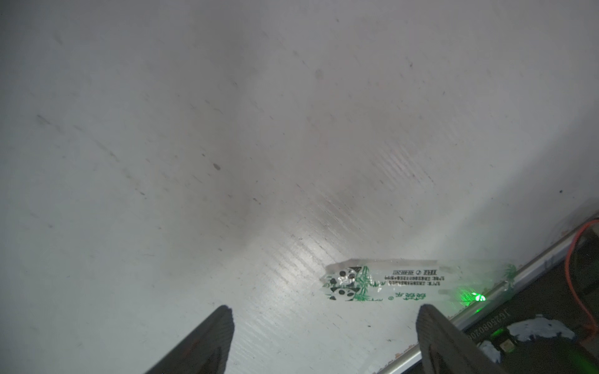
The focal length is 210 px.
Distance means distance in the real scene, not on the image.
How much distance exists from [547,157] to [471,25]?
0.248 feet

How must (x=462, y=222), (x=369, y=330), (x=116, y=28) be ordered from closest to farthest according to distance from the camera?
(x=116, y=28) < (x=462, y=222) < (x=369, y=330)

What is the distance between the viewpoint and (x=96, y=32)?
9.0cm

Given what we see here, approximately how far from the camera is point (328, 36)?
0.094 metres

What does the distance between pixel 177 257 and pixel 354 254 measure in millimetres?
104

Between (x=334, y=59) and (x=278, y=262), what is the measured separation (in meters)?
0.104

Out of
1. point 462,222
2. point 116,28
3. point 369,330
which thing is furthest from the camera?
point 369,330

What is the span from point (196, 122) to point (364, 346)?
16.7 centimetres

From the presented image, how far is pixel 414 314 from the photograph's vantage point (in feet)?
0.453

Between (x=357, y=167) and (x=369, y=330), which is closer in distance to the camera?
(x=357, y=167)

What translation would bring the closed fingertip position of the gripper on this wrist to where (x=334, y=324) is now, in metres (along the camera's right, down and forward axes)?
(0.012, 0.030, 0.044)

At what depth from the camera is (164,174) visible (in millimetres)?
108

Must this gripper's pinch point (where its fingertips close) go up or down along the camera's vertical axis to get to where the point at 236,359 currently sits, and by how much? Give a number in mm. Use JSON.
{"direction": "down", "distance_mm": 57}

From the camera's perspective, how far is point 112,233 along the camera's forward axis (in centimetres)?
11.6

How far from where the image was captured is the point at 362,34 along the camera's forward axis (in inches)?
3.69

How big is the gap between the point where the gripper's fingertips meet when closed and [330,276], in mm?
34

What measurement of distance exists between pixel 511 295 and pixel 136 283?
23.5 centimetres

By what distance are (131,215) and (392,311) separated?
0.538 feet

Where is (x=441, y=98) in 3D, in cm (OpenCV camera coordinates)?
(6.1, -4.4, 10.2)

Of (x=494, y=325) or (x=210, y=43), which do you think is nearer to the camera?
(x=210, y=43)

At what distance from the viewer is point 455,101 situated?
4.01 inches

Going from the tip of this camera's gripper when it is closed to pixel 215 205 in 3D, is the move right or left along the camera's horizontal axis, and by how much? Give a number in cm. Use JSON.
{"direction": "left", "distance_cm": 5.5}

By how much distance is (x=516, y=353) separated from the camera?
0.447ft

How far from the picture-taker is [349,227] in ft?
0.392

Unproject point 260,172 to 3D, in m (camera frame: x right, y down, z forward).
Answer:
(-0.028, -0.011, 0.110)

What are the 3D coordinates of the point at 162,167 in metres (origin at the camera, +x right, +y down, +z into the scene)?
(-0.079, -0.013, 0.107)

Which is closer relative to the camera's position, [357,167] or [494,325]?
[357,167]
